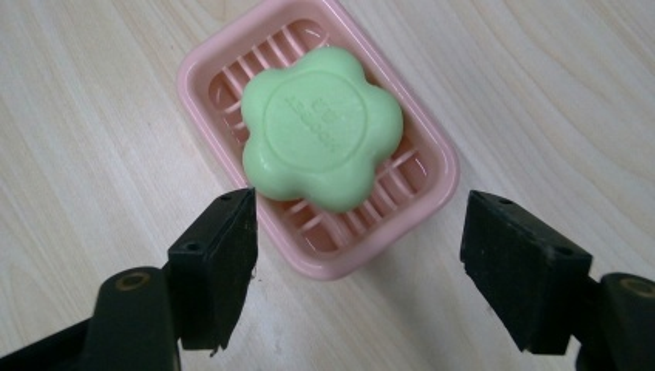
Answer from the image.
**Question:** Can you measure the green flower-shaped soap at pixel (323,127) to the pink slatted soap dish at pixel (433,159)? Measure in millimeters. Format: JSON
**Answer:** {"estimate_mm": 50}

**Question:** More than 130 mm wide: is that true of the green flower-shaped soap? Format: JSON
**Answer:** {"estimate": false}

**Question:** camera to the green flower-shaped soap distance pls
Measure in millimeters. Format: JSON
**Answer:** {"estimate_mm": 125}

